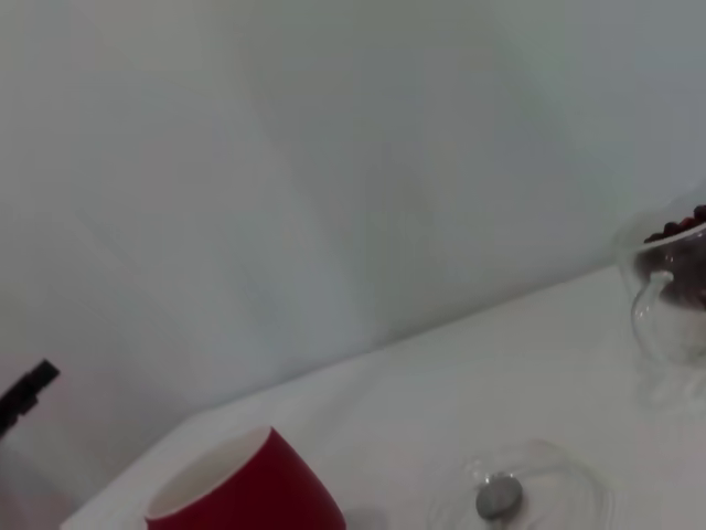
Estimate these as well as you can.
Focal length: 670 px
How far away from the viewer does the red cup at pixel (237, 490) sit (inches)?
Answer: 12.5
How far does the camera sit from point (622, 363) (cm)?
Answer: 39.8
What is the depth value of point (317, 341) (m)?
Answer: 0.801
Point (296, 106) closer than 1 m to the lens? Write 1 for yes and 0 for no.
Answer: 1
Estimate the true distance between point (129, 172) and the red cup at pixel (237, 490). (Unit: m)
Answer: 0.609
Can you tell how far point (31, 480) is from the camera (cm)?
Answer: 133.5
